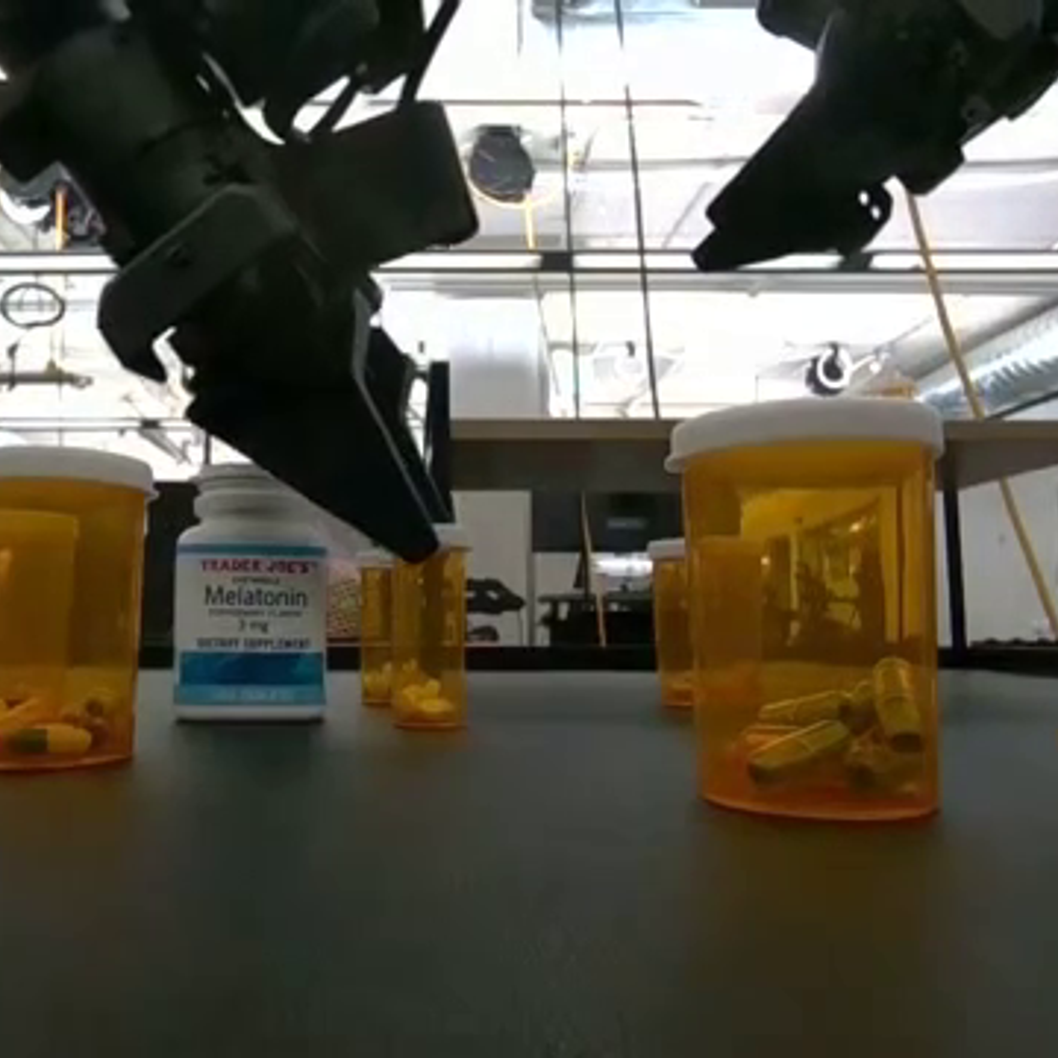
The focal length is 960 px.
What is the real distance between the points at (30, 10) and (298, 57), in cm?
9.1
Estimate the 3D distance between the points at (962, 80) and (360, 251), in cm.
21.7
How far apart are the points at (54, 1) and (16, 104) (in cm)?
3.7
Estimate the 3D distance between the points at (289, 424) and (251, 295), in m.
0.04
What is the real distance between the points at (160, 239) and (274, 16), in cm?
12.4
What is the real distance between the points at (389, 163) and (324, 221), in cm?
2.7
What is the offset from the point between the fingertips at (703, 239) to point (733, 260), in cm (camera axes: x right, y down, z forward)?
1.9, 0.3, 1.9
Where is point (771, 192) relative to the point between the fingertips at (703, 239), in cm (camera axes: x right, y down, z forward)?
1.5, -0.7, -3.5
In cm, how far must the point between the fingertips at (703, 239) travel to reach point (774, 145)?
4.7
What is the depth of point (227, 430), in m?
0.27
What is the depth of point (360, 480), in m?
0.28
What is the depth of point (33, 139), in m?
0.34
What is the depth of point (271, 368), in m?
0.27
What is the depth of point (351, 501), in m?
0.28
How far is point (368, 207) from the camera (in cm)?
29.4
